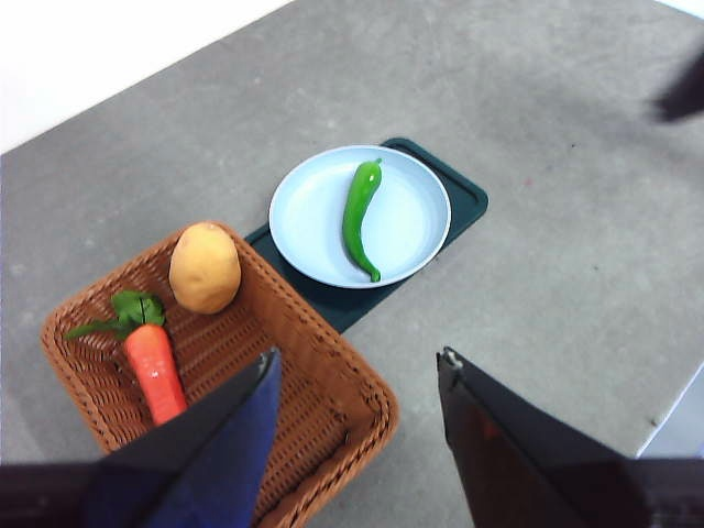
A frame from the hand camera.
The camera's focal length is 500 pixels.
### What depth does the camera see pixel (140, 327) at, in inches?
Approx. 18.3 in.

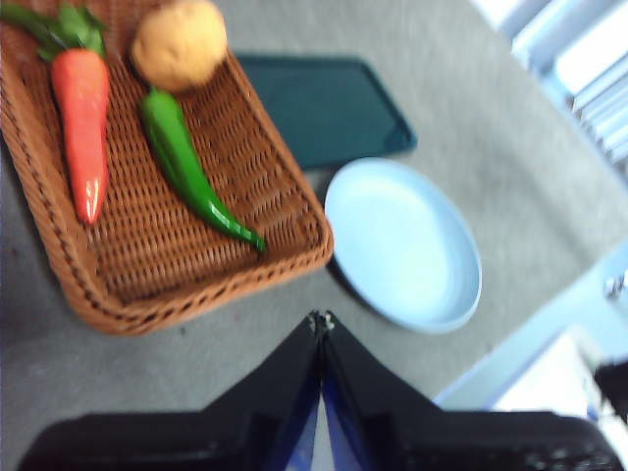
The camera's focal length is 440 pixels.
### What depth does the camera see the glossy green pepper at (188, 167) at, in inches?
Approx. 14.0 in.

